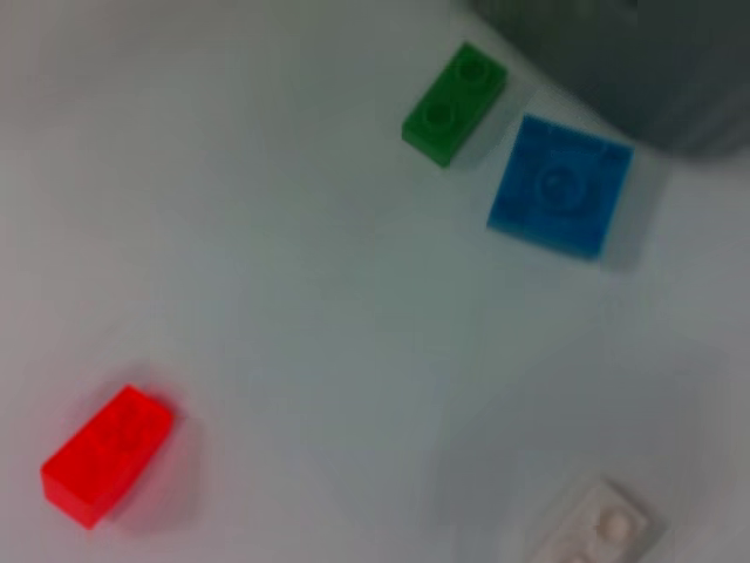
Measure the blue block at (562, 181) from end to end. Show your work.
True size ~ 3.4 cm
Endpoints: (542, 242), (579, 131)
Apparent size = sqrt((579 - 542)**2 + (242 - 131)**2) = 117 px
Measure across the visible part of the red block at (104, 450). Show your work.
True size ~ 2.0 cm
Endpoints: (82, 428), (134, 480)
Apparent size = sqrt((134 - 82)**2 + (480 - 428)**2) = 74 px
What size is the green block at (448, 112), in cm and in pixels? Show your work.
True size ~ 3.3 cm
Endpoints: (421, 150), (488, 57)
Apparent size = sqrt((488 - 421)**2 + (150 - 57)**2) = 115 px
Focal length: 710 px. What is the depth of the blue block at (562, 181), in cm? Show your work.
Distance = focal length * true size / apparent size = 710 * 3.4 / 117 = 20.6 cm
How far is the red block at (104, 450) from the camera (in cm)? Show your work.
Distance = focal length * true size / apparent size = 710 * 2.0 / 74 = 19.2 cm
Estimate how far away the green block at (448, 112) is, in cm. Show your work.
Distance = focal length * true size / apparent size = 710 * 3.3 / 115 = 20.4 cm
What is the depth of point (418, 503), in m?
0.20
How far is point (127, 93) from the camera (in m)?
0.22
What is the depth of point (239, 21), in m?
0.22
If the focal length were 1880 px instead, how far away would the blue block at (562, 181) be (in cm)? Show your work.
Distance = focal length * true size / apparent size = 1880 * 3.4 / 117 = 54.6 cm
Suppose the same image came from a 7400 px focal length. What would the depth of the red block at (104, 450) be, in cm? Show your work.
Distance = focal length * true size / apparent size = 7400 * 2.0 / 74 = 200.0 cm
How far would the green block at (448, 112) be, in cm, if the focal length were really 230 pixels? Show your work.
Distance = focal length * true size / apparent size = 230 * 3.3 / 115 = 6.6 cm
